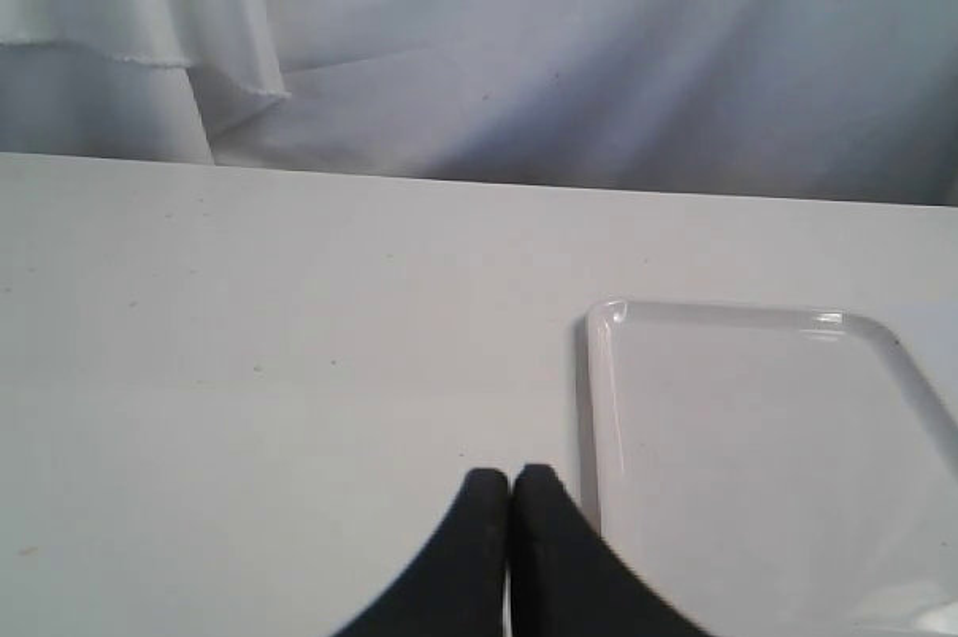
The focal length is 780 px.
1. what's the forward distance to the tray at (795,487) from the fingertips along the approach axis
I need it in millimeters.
233 mm ahead.
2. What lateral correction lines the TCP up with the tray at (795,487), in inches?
5.5 in to the right, more or less.
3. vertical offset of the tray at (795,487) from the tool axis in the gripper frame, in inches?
Move the gripper 5.0 in down.
